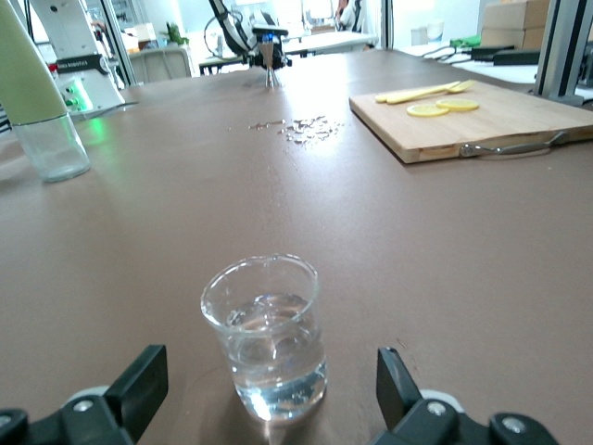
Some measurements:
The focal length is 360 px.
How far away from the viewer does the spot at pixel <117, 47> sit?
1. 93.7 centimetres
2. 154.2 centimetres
2. 154.2 centimetres
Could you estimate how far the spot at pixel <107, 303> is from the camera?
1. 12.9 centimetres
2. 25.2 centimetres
2. 25.2 centimetres
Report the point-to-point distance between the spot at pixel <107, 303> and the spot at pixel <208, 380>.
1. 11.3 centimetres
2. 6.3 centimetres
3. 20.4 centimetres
1. 11.3 centimetres
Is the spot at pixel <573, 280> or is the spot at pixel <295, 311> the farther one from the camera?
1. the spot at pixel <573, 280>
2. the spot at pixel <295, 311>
1. the spot at pixel <573, 280>
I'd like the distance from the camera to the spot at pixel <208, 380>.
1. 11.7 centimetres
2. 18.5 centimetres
2. 18.5 centimetres
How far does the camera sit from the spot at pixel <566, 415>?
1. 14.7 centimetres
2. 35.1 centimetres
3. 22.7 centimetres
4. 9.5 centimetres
1. 14.7 centimetres
